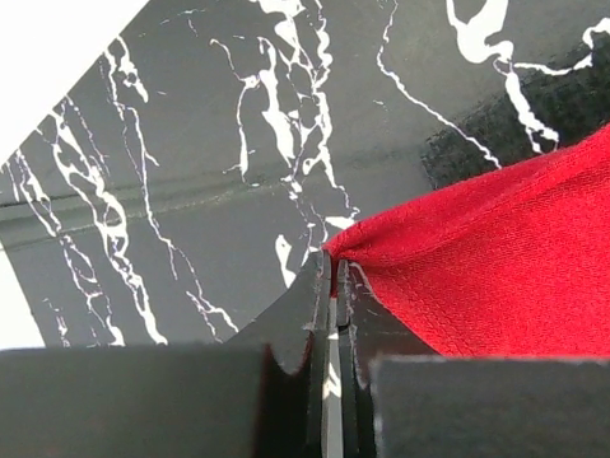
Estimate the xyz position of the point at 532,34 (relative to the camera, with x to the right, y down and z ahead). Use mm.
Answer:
(71, -60, 146)

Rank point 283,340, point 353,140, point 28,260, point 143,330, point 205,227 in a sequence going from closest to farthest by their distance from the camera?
1. point 283,340
2. point 353,140
3. point 205,227
4. point 143,330
5. point 28,260

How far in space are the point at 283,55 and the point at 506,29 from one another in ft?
0.286

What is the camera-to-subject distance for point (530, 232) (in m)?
0.143

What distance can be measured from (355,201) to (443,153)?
0.040 metres

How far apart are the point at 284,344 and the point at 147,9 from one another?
0.206m

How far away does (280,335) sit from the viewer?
0.089 m

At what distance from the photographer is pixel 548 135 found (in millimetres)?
150

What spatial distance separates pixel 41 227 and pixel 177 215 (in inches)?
4.90

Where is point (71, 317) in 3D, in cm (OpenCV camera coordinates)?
(-14.5, 5.5, 32.3)

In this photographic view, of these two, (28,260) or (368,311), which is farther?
(28,260)

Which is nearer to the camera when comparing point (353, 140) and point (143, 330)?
point (353, 140)

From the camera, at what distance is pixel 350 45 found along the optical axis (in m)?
0.181

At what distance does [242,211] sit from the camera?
0.744 ft

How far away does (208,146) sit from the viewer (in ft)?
0.757

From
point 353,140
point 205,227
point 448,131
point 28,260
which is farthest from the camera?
point 28,260

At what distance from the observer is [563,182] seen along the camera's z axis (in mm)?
135

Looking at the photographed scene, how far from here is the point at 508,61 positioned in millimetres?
152

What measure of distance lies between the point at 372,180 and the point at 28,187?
23.9 centimetres

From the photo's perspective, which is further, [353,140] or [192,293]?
[192,293]

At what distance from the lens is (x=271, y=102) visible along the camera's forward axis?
0.676ft

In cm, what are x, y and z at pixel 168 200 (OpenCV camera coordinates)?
(-6.7, -1.4, 25.2)

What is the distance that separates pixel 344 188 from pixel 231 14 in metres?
0.090
